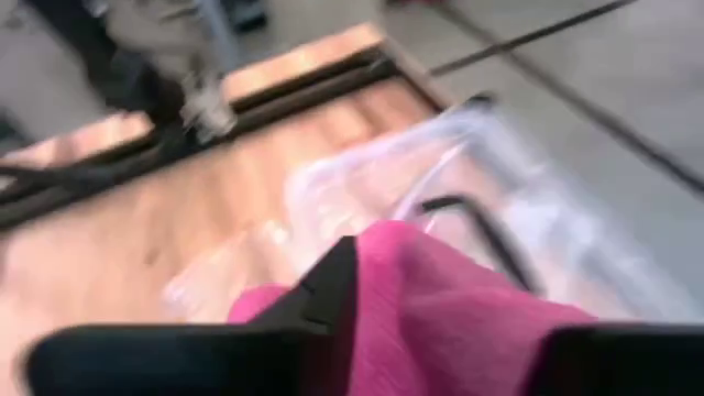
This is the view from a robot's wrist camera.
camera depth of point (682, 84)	62.5 inches.
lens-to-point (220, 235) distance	17.8 inches.
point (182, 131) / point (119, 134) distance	5.9 inches.
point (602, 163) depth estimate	55.7 inches.
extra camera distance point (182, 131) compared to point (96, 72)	4.6 inches.
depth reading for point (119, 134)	23.1 inches.
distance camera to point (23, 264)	18.3 inches.
